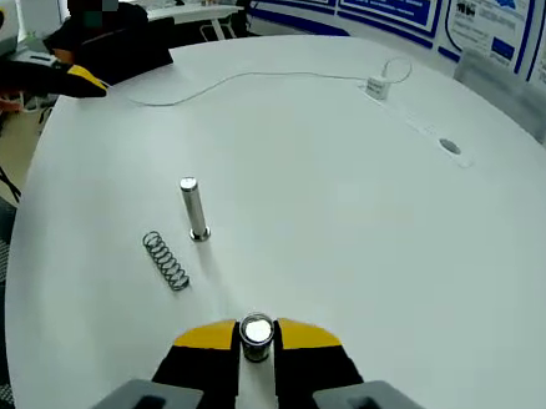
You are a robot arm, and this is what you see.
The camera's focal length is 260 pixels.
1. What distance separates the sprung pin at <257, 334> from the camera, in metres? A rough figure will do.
approx. 0.11m
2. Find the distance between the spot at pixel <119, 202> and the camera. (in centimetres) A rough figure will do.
approx. 23cm
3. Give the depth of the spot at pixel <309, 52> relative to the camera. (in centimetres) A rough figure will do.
approx. 62cm
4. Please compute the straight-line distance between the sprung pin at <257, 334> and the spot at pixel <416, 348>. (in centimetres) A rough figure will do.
approx. 13cm
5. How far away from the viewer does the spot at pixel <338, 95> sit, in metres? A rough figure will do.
approx. 0.42m
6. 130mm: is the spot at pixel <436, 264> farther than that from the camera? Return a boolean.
true
